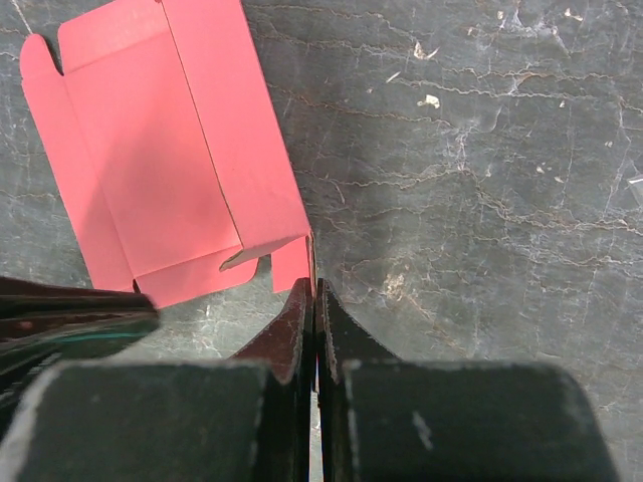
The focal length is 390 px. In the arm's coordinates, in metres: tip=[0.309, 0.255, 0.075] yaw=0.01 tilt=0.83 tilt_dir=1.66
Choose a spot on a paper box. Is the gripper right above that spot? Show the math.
Paper box: pixel (157, 125)
Going straight down, the gripper lands at: (324, 268)
Gap right in the image ≈ -0.086 m
Gap up in the image ≈ 0.078 m
Image right, in the arm's axes = (cos(yaw), sin(yaw)) = (cos(0.01), sin(0.01)) = (1.000, 0.010)
Image up, in the arm's axes = (-sin(yaw), cos(yaw)) = (-0.010, 1.000)
Move = gap right × image right + gap up × image up = -0.086 × (1.000, 0.010) + 0.078 × (-0.010, 1.000) = (-0.087, 0.077) m
Target = tip + move = (0.309, 0.255) + (-0.087, 0.077) = (0.222, 0.332) m
Distance to move = √((-0.087)² + 0.077²) = 0.116 m
Lined up (within 0.02 m)? 0.116 ≥ 0.02, so no
